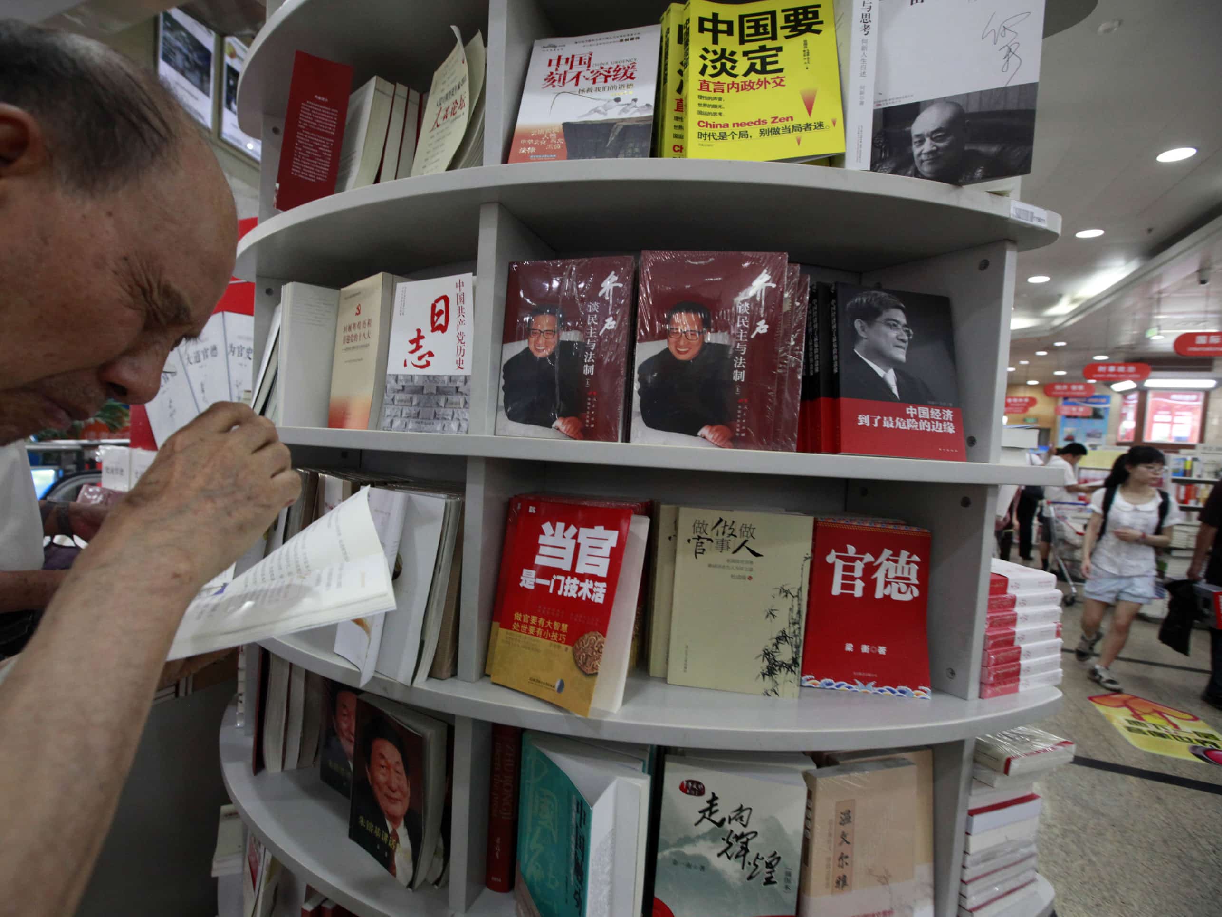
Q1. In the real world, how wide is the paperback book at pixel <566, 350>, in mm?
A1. 155 millimeters

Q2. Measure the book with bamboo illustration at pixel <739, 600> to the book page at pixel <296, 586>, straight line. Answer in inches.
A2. 20.9 inches

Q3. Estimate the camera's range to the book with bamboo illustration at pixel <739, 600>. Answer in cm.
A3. 90.9 centimeters

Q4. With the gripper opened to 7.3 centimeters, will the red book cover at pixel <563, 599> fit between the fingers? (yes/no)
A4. No

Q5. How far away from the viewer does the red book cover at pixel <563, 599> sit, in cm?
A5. 84.7 centimeters

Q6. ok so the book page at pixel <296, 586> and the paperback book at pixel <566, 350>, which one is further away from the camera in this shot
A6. The paperback book

